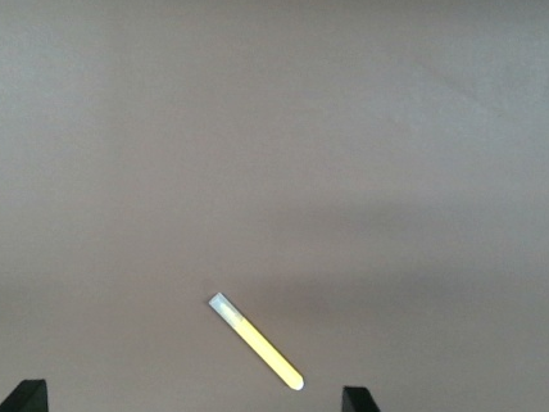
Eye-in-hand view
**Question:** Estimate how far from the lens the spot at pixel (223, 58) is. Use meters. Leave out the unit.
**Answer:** 0.46

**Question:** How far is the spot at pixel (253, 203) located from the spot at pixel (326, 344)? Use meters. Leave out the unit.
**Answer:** 0.17

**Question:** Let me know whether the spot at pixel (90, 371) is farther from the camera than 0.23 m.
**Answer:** yep

